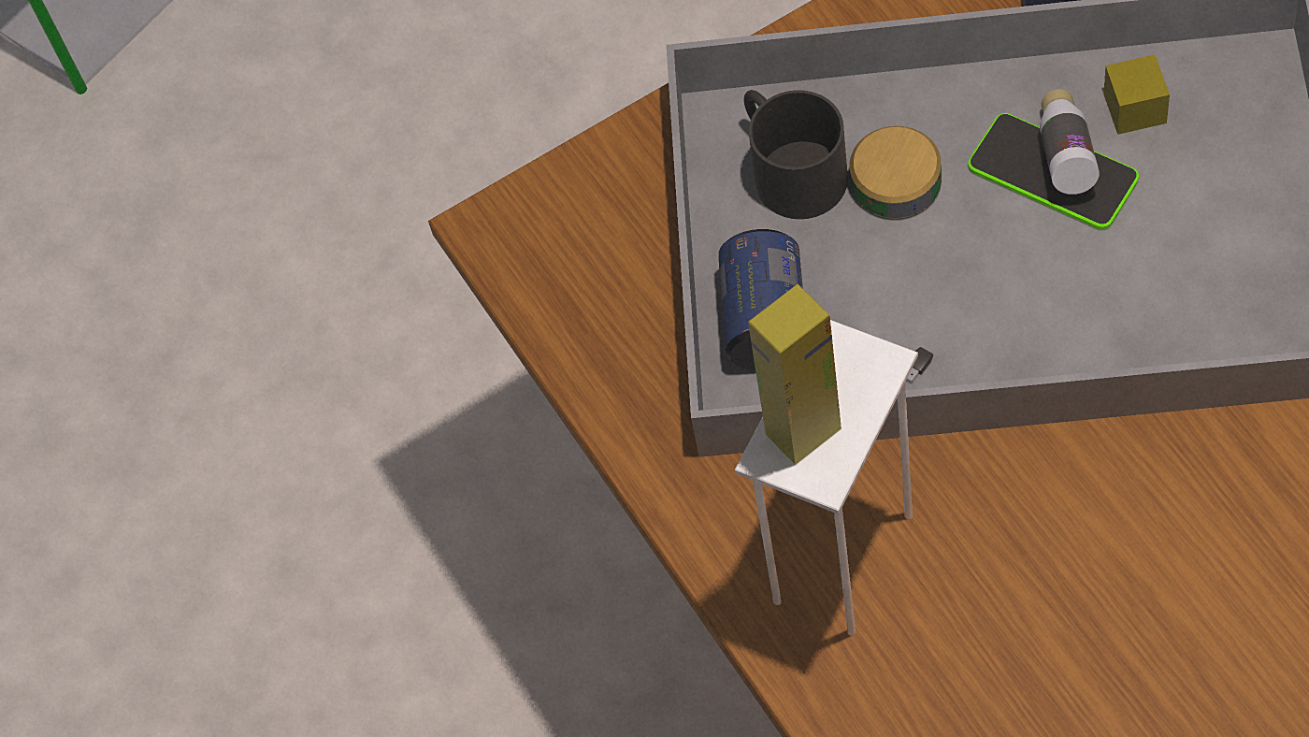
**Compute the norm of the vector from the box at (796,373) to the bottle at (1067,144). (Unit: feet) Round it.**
I'd say 2 feet.

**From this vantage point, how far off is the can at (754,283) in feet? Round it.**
Estimated at 8 feet.

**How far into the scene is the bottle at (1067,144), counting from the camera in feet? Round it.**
It's roughly 8 feet from the lens.

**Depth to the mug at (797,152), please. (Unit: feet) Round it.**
8 feet, roughly.

